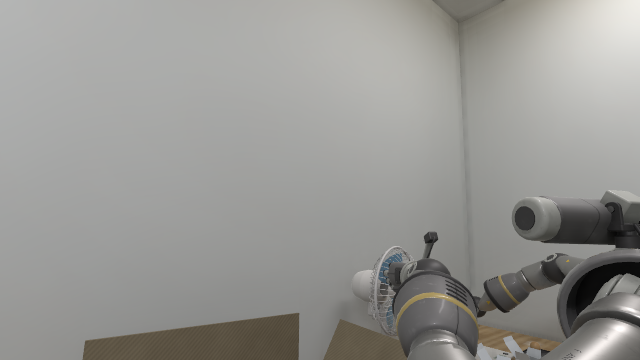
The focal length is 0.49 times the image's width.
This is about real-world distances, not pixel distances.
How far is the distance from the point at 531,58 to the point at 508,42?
6.55 inches

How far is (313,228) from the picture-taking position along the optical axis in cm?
107.9

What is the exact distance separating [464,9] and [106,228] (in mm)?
2039

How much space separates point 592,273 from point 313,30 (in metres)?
1.060

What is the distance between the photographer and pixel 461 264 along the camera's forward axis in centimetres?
168.8

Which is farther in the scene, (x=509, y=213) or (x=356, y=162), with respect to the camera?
(x=509, y=213)

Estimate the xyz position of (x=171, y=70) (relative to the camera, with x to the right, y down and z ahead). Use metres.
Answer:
(-0.381, -0.281, 0.834)

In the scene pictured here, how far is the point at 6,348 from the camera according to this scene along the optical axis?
58.9cm

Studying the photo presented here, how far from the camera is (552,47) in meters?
1.573

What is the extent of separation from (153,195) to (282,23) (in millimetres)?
698

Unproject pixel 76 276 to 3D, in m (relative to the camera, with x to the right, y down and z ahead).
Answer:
(-0.498, 0.197, 0.665)

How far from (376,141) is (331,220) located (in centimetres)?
41.4

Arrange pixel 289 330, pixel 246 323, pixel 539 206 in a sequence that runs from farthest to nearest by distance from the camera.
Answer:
pixel 289 330 → pixel 246 323 → pixel 539 206

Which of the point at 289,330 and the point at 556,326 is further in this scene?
the point at 556,326

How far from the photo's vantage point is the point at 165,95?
81.8 centimetres

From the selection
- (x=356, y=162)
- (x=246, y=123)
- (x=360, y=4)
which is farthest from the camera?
(x=360, y=4)

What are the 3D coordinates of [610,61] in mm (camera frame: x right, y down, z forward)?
(1249, -510, 1398)

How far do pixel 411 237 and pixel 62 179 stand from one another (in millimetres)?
1230

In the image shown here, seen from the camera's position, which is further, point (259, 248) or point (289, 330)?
point (259, 248)

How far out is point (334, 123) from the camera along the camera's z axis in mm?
1197

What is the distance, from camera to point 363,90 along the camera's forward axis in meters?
1.325

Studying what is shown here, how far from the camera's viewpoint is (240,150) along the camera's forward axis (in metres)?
0.937

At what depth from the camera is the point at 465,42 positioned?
1925mm
